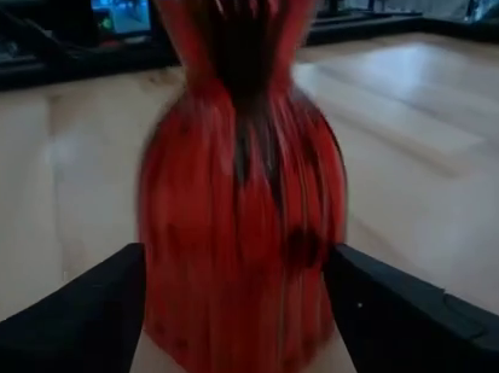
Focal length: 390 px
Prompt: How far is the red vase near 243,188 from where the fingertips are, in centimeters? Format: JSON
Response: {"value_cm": 2.5}

